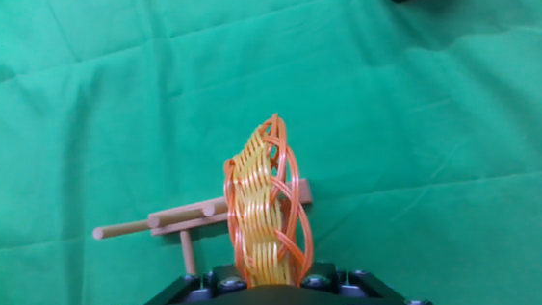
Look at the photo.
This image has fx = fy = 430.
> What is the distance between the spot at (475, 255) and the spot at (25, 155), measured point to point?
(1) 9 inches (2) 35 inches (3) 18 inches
3
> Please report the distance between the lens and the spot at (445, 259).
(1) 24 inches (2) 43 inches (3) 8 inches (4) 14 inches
4
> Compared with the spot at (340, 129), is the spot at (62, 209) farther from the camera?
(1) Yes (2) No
1
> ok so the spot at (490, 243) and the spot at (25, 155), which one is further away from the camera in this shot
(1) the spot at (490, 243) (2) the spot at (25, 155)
2
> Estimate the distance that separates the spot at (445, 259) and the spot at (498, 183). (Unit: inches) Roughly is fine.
3 inches.
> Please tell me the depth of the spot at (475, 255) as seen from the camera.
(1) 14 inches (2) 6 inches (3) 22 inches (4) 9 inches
1
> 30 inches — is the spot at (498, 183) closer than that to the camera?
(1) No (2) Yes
2
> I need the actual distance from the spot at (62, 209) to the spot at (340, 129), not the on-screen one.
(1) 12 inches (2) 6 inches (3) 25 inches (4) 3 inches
1
